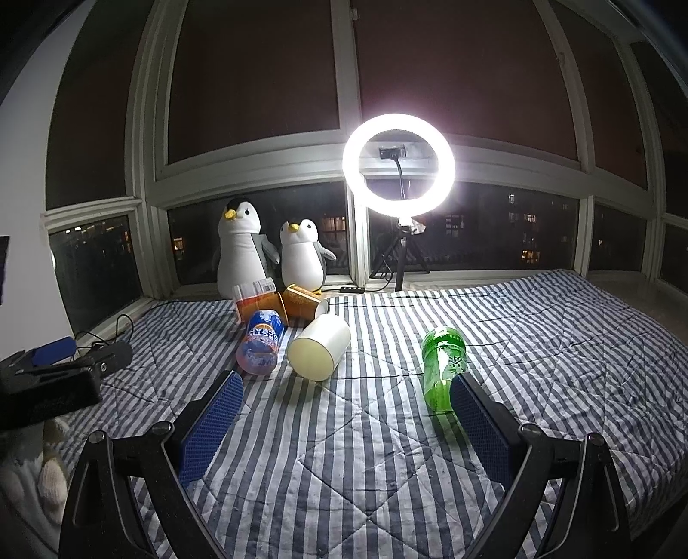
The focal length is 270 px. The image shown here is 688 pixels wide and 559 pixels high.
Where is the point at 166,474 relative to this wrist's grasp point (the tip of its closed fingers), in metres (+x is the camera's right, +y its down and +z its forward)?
(-0.046, 0.008, -0.085)

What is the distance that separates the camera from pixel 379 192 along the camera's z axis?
2.137 ft

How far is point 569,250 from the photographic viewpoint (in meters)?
0.732

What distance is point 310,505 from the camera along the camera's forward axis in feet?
0.613

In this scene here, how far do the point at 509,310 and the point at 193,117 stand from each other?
3.426 ft

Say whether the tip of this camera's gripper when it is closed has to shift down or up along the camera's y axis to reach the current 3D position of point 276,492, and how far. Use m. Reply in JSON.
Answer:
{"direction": "down", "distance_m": 0.150}

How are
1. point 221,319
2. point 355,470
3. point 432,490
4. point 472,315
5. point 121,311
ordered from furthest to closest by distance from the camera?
point 121,311 > point 221,319 > point 472,315 > point 355,470 > point 432,490

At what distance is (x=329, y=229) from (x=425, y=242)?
0.290m

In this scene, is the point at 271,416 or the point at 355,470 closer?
the point at 355,470

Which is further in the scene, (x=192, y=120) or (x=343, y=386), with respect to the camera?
(x=192, y=120)

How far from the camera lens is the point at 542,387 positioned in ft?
0.936

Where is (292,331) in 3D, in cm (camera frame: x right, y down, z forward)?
(-10.3, 6.5, 50.9)

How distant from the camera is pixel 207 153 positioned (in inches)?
24.53

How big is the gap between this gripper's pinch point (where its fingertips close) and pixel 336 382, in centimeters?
24.9

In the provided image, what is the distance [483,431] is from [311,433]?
244 mm

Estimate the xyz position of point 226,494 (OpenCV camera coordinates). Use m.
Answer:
(-0.117, 0.194, 0.188)

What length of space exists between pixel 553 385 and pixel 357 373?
0.301m

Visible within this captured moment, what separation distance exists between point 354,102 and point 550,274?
0.741 metres

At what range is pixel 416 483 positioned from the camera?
20.2 cm

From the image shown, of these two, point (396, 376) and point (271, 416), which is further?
point (396, 376)

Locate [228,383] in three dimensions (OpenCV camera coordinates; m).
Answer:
(-0.045, 0.033, 0.091)

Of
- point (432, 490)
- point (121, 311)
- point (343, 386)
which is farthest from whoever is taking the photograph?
point (121, 311)

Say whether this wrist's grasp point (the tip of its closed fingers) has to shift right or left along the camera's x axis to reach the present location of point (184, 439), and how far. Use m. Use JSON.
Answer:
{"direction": "left", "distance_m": 0.048}

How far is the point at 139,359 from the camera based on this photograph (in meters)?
0.407

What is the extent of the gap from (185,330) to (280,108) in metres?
0.639

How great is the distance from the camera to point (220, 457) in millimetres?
234

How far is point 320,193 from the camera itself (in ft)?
2.355
